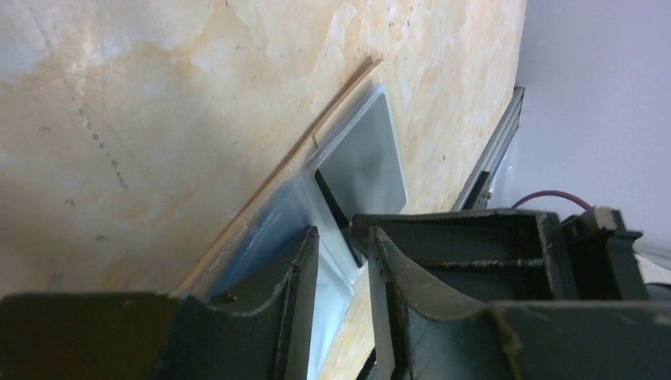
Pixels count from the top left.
Which is at a greater distance from the camera, pixel <206, 57> or pixel <593, 317>? Answer: pixel <206, 57>
Which has the lower depth value, pixel <36, 144> or pixel <346, 252>? Answer: pixel <36, 144>
Estimate how far pixel <36, 144> lies from pixel <206, 57> in the physical scene. (in millimetres) Digits only. Answer: 45
